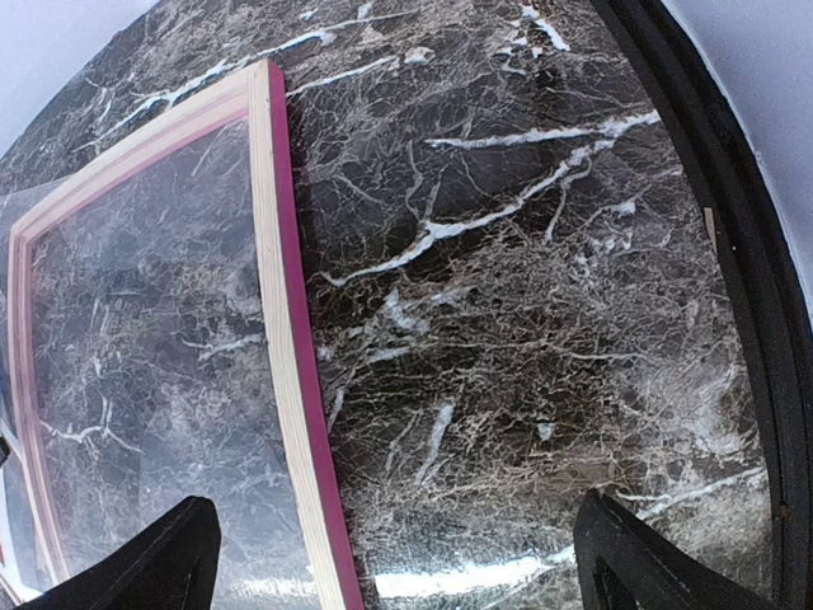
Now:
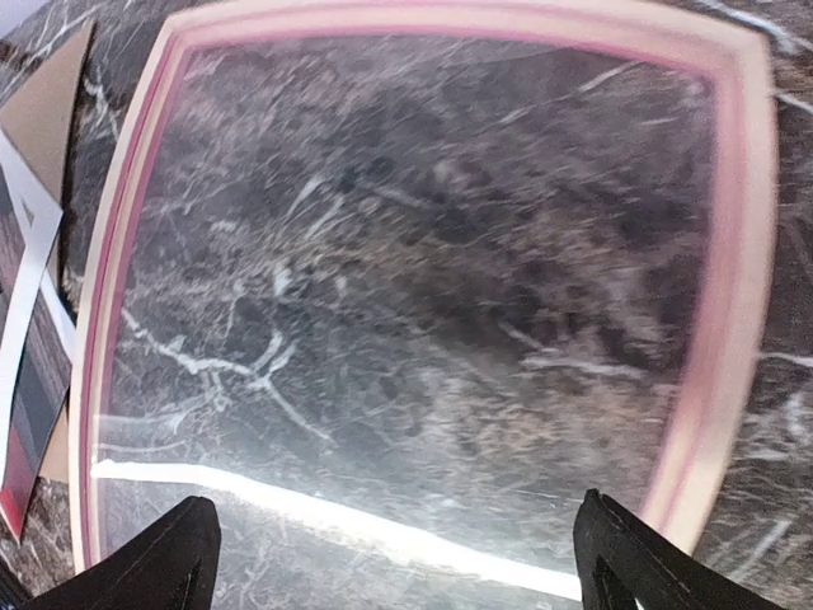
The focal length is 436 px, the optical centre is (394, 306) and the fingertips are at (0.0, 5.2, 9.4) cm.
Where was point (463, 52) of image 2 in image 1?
[139, 187]
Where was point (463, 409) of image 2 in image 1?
[183, 402]
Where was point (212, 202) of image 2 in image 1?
[62, 336]
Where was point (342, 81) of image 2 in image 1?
[95, 236]
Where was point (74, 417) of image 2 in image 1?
[34, 508]
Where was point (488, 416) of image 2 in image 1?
[194, 400]
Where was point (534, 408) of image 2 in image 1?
[212, 385]
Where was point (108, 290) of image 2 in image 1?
[29, 413]
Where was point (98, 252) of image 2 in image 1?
[16, 392]
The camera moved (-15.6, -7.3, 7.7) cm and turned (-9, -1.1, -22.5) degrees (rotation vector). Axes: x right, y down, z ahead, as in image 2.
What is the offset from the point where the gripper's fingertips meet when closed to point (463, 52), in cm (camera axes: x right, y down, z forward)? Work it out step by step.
In image 1: (139, 187)
Lens distortion: too large to triangulate
Depth by eye ≈ 17.5 cm
Right of the camera ≈ 3.1 cm
Down from the camera ≈ -11.6 cm
Offset = (right, down, depth) − fingertips = (3.1, -11.6, 17.5) − (0.0, 5.2, 9.4) = (3.1, -16.8, 8.1) cm
Is that point where the fingertips would close? no
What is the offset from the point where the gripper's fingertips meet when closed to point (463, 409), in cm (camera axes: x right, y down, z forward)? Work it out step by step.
In image 1: (183, 402)
Lens distortion: too large to triangulate
Depth by eye ≈ 16.8 cm
Right of the camera = (x − centre x) × depth ÷ focal length = (463 − 394) × 16.8 ÷ 436 = 2.7 cm
Down from the camera = (y − centre y) × depth ÷ focal length = (409 − 306) × 16.8 ÷ 436 = 4.0 cm
Offset = (right, down, depth) − fingertips = (2.7, 4.0, 16.8) − (0.0, 5.2, 9.4) = (2.7, -1.2, 7.4) cm
Is that point where the fingertips would close? no
